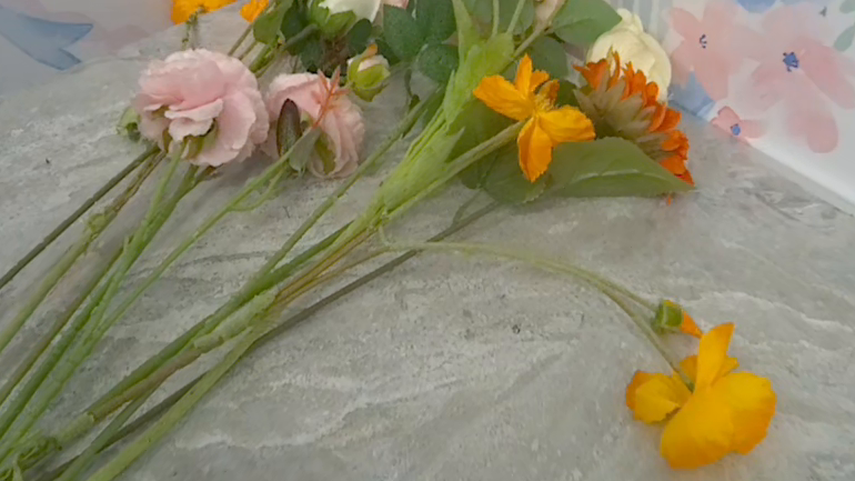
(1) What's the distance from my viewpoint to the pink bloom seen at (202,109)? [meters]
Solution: 0.439 m
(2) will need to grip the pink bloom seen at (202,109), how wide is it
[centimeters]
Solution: 7.6 cm
